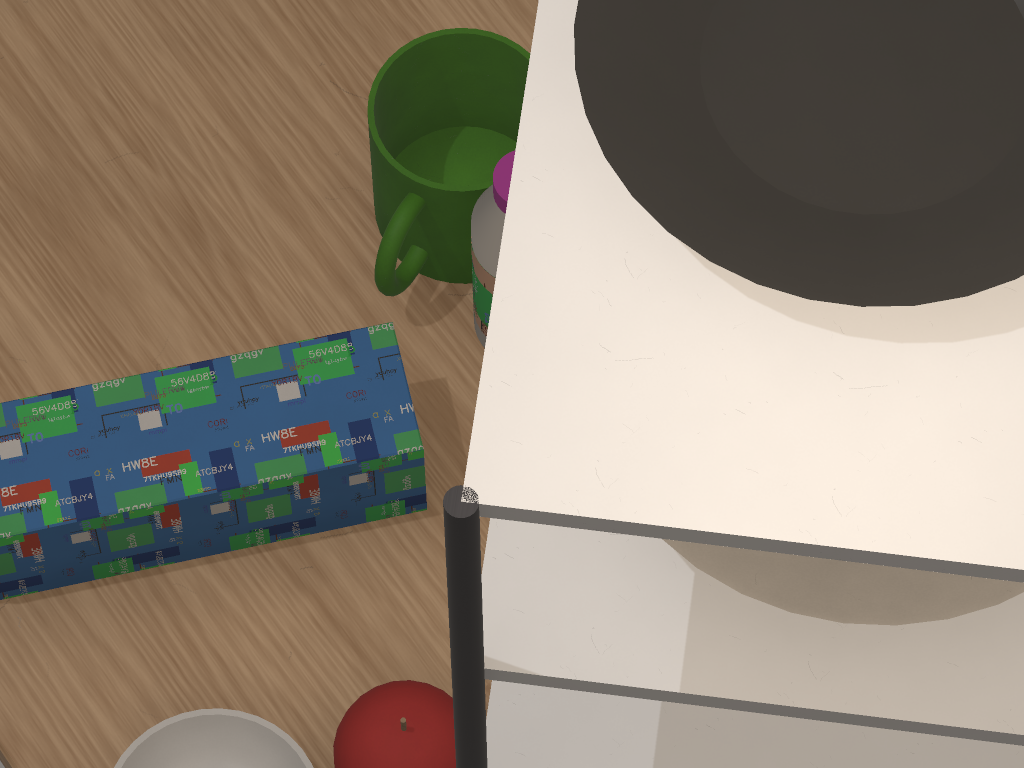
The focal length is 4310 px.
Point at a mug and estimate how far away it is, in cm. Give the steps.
Position in the image: (442, 139)
Opposite edges: (419, 273), (456, 28)
Size in the image = sqrt((456 - 419)^2 + (273 - 28)^2) = 248 px
Physical size ≈ 12.0 cm
Depth = focal length * physical size / size in the image = 4310 * 12.0 / 248 = 208.5 cm
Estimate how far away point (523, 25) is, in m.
2.154
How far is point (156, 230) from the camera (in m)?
2.104
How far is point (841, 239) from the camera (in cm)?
143.7
